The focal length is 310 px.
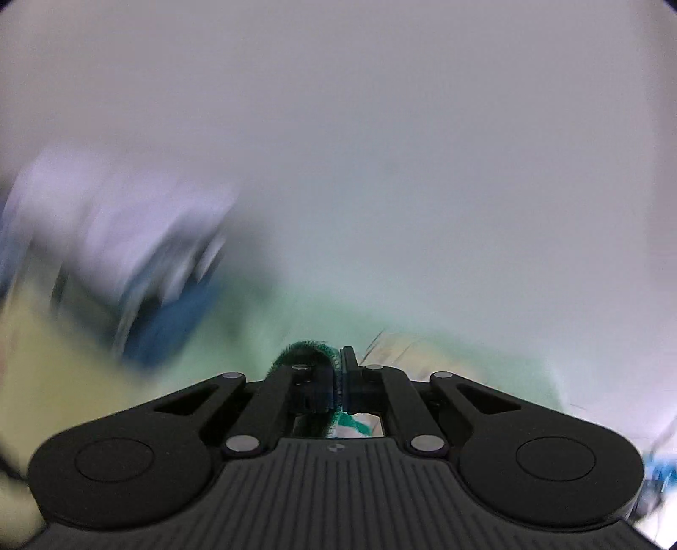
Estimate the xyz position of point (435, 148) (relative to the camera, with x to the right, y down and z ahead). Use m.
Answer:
(0.107, -0.141, 0.315)

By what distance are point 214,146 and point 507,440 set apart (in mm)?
426

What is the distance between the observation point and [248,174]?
38.0 cm

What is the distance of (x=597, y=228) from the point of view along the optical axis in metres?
0.294

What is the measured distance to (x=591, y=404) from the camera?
409 mm

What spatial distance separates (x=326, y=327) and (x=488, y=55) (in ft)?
1.224

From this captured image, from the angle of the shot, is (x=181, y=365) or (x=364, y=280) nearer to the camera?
(x=181, y=365)

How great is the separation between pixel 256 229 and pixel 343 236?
4.71 inches

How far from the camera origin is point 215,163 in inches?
15.03

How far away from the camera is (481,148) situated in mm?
300

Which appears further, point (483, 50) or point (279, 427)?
point (483, 50)

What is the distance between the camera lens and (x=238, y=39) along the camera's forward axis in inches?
11.58

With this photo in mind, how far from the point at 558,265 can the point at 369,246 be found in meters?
0.249

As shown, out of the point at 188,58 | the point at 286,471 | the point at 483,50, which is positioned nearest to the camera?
the point at 286,471

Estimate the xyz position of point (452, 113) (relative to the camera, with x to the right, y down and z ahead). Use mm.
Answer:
(124, -175, 290)

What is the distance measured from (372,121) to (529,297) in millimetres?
297

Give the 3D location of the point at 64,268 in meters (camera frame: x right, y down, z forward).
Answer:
(-0.258, -0.008, 0.218)

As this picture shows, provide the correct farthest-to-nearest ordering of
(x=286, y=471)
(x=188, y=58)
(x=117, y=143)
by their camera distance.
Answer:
(x=117, y=143)
(x=188, y=58)
(x=286, y=471)

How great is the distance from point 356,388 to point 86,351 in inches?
13.35

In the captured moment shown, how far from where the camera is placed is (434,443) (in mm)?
59

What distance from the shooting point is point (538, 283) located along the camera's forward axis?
351mm

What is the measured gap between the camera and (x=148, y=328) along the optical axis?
0.909 feet

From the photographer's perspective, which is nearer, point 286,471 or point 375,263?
point 286,471
